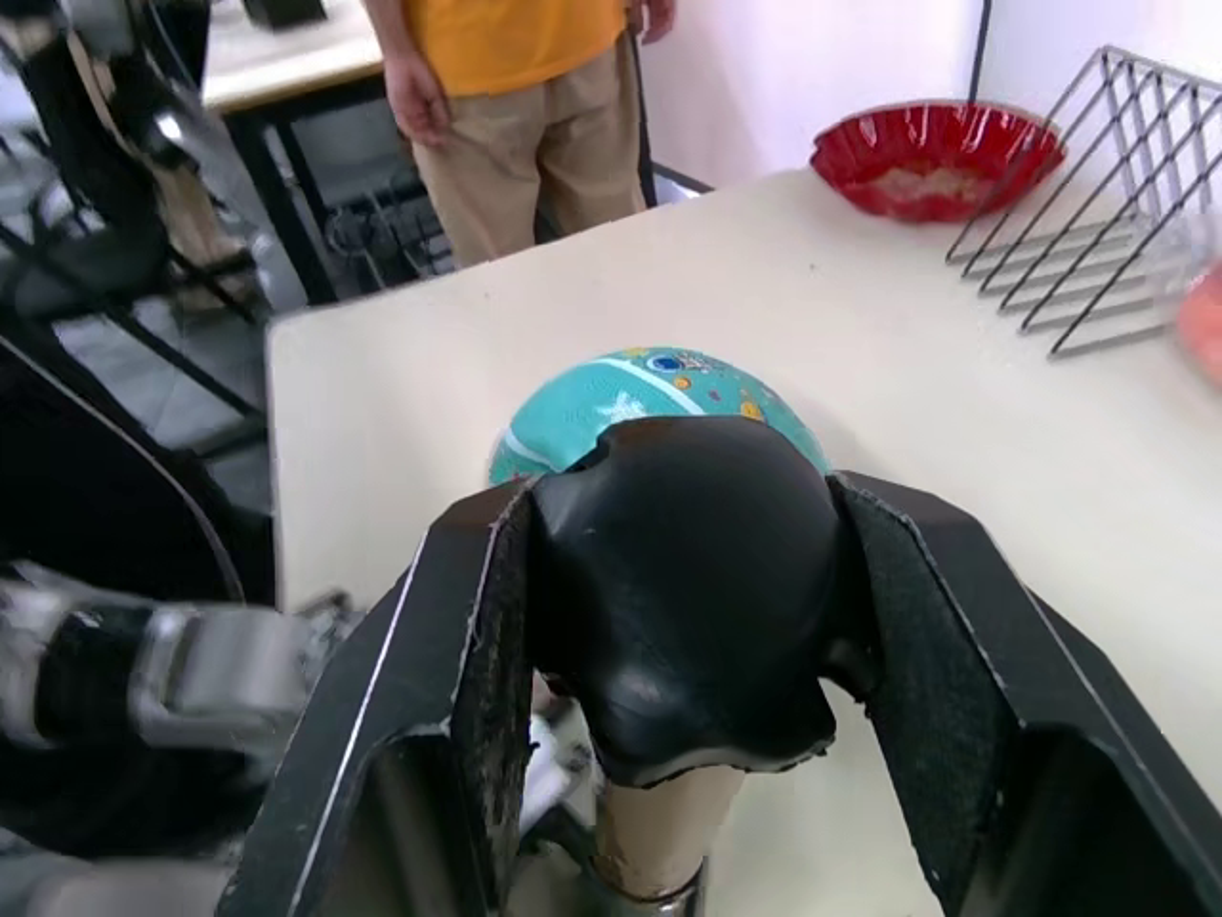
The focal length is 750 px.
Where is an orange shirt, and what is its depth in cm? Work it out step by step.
Position in the image: (503, 42)
Edge pixels: (419, 47), (610, 47)
Apparent size = 610 - 419 = 191 px
True size ≈ 27.0 cm
Depth = focal length × true size / apparent size = 750 × 27.0 / 191 = 106.0 cm
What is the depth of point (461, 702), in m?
0.060
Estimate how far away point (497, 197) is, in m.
1.236
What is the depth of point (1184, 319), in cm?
50.0
